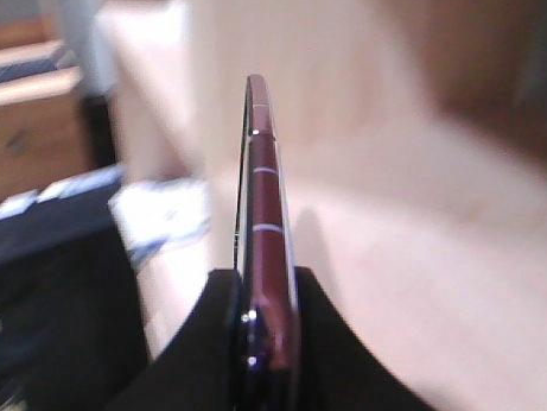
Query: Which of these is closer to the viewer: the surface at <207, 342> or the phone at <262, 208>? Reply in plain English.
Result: Looking at the surface at <207, 342> and the phone at <262, 208>, what sits nearer the lens is the surface at <207, 342>.
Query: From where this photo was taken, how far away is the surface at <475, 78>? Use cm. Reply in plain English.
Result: The surface at <475, 78> sits 51.7cm from the camera.
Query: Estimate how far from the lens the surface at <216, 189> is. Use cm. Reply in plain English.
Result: From the viewpoint of this photo, the surface at <216, 189> is 43.3cm away.
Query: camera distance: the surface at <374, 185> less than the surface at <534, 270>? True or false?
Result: false
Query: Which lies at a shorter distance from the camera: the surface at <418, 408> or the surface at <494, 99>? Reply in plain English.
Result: Measured from the camera, the closer of the surface at <418, 408> and the surface at <494, 99> is the surface at <418, 408>.
